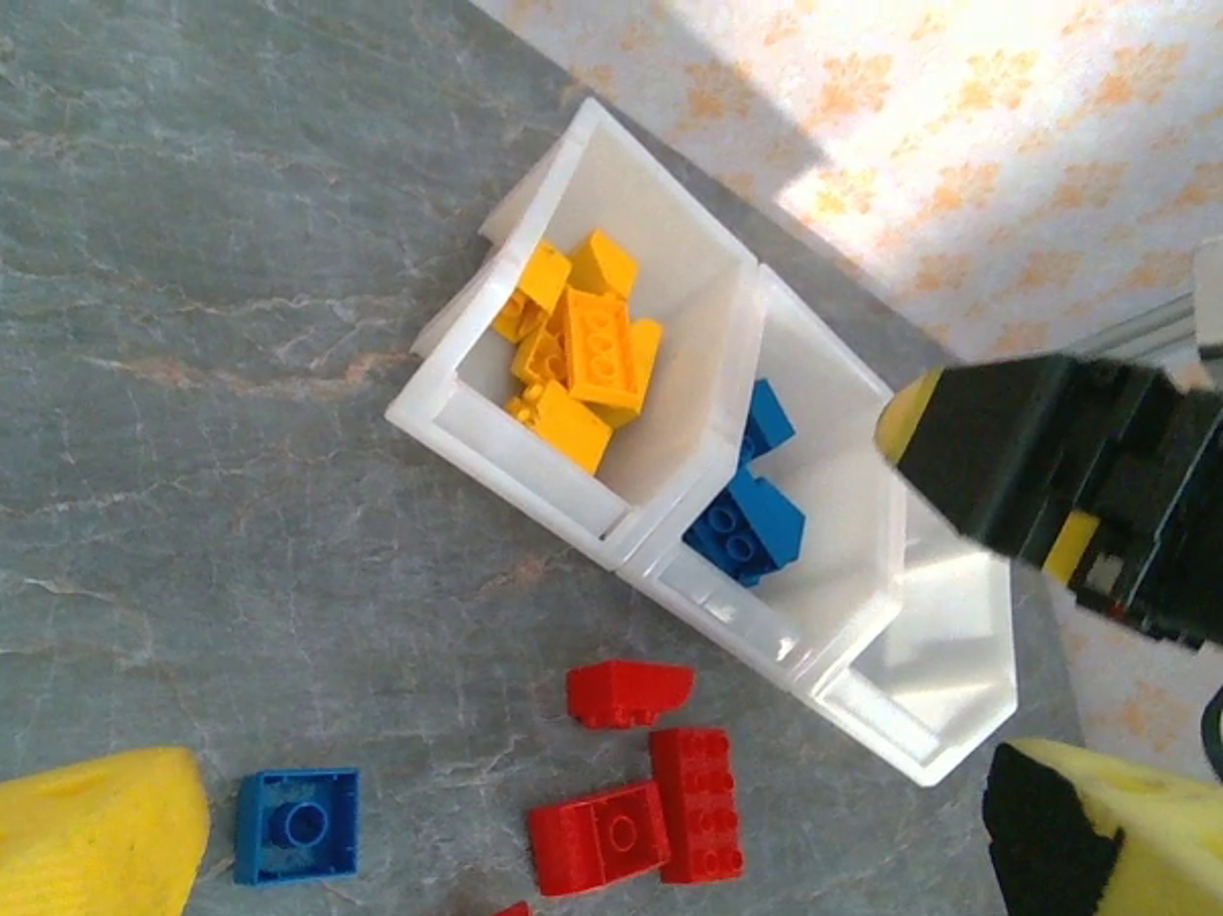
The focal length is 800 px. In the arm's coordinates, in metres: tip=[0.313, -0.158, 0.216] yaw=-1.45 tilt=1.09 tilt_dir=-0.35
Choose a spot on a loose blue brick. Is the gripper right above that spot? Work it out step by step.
Loose blue brick: pixel (299, 825)
Going straight down, the gripper lands at: (147, 845)
Error right in the picture ≈ 0.039 m
Error up in the picture ≈ 0.006 m
Picture right, in the arm's axes = (cos(yaw), sin(yaw)) = (cos(-1.45), sin(-1.45)) = (0.121, -0.993)
Picture up, in the arm's axes = (-sin(yaw), cos(yaw)) = (0.993, 0.121)
Move = error right × picture right + error up × picture up = 0.039 × (0.121, -0.993) + 0.006 × (0.993, 0.121) = (0.011, -0.038) m
Goal = tip + move = (0.313, -0.158) + (0.011, -0.038) = (0.324, -0.196) m
Length of the move = √(0.011² + (-0.038)²) = 0.040 m
Lined up (within 0.02 m)? 0.040 ≥ 0.02, so no
